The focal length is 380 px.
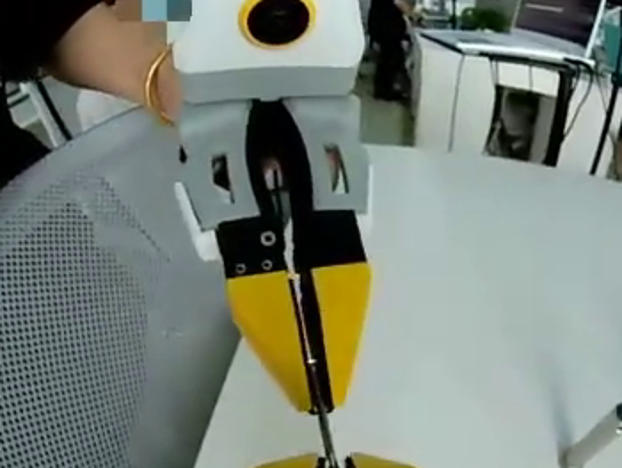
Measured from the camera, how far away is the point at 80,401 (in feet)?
0.620

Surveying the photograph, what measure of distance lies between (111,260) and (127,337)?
55mm

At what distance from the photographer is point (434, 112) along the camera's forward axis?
1.960m

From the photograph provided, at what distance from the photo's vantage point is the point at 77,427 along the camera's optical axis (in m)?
0.182

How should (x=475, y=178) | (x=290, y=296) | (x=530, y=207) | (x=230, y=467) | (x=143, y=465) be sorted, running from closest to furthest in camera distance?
1. (x=290, y=296)
2. (x=230, y=467)
3. (x=143, y=465)
4. (x=530, y=207)
5. (x=475, y=178)

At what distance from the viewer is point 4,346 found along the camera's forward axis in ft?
0.500

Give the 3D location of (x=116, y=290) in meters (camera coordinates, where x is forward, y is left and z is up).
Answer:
(0.232, 0.133, -0.035)

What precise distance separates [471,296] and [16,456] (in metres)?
0.346

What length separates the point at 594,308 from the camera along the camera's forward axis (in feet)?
0.857

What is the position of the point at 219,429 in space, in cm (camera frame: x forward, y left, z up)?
(20.1, 5.6, -11.6)

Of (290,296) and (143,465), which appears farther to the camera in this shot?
(143,465)

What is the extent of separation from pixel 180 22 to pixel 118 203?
156 millimetres

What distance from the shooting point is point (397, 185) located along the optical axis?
44.1 cm

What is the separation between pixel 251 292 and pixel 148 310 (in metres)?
0.175

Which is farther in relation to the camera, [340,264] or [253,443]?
[253,443]

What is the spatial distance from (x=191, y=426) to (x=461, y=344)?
0.734 feet

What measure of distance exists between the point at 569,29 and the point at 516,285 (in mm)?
566

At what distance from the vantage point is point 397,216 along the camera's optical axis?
386mm

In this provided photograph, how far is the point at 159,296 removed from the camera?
0.873 feet

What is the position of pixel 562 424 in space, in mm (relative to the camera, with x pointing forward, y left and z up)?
(181, -164, -116)

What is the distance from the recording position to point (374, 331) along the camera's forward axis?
0.260 m

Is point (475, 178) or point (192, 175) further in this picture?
point (475, 178)

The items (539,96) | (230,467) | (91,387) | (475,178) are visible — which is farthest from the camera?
(539,96)
